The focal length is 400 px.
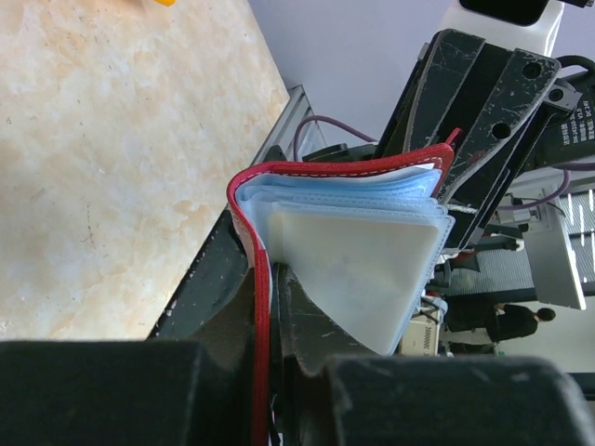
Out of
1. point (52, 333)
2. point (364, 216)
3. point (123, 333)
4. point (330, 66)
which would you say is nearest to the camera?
point (364, 216)

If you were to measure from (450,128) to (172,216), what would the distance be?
0.261 meters

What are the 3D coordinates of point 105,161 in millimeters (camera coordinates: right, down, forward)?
(-153, -49, 310)

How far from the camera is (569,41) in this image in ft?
2.014

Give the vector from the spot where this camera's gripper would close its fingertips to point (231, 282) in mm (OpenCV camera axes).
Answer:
(-62, 44, 282)

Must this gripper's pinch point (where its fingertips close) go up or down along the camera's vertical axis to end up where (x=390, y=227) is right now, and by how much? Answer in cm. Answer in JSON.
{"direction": "up", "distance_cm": 1.8}

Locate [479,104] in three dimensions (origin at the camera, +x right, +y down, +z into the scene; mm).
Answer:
(85, -56, 193)

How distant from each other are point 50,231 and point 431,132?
0.242m

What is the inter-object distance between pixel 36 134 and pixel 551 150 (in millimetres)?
341

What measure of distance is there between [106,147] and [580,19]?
662 millimetres

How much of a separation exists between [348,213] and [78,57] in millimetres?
282

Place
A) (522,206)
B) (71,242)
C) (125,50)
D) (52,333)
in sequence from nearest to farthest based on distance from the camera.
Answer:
(52,333), (71,242), (125,50), (522,206)

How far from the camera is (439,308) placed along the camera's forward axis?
310.6 cm

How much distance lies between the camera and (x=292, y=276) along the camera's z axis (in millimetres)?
138

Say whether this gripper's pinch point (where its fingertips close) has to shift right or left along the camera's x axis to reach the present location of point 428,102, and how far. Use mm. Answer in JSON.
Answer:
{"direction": "right", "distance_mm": 72}

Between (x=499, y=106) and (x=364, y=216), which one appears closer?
(x=364, y=216)

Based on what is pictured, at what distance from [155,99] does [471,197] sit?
0.981 feet

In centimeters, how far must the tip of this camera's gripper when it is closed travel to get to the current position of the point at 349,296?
2.9

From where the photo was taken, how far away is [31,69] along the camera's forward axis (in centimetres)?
26.5

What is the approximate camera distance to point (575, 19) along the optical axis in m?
0.592

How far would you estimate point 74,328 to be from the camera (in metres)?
0.261

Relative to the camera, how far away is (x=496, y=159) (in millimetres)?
202

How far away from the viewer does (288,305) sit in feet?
0.351

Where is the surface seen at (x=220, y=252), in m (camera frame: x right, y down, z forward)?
(-0.083, 0.031, 0.428)

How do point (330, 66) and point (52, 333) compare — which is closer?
point (52, 333)

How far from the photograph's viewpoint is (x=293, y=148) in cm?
65.0

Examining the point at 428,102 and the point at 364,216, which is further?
the point at 428,102
